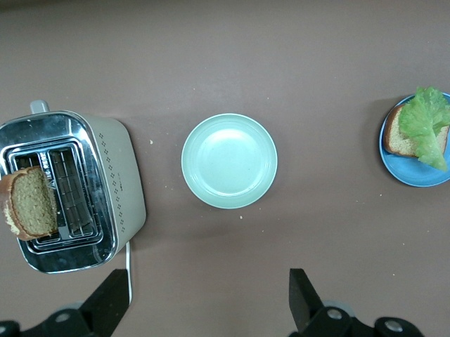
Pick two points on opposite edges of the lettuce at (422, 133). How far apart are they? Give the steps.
Real span ≈ 14.6 cm
Opposite edges: (421, 161), (426, 88)
Span in the image = √((426 - 421)² + (161 - 88)²) = 73 px
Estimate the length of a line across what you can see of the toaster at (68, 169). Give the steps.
Real span ≈ 24.4 cm
Opposite edges: (53, 112), (94, 266)
Span in the image = √((94 - 53)² + (266 - 112)²) = 159 px
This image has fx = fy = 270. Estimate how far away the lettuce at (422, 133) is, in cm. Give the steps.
Distance from the camera = focal length × real span / span in the image = 270 × 14.6 / 73 = 54.0 cm
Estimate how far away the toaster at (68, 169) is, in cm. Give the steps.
Distance from the camera = focal length × real span / span in the image = 270 × 24.4 / 159 = 41.4 cm
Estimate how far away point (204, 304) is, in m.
0.63
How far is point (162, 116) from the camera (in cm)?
57.8
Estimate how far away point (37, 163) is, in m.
0.43
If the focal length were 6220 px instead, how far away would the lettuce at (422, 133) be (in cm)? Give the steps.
Distance from the camera = focal length × real span / span in the image = 6220 × 14.6 / 73 = 1244.0 cm
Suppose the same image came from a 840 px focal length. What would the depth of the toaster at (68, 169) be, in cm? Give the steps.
Distance from the camera = focal length × real span / span in the image = 840 × 24.4 / 159 = 128.9 cm
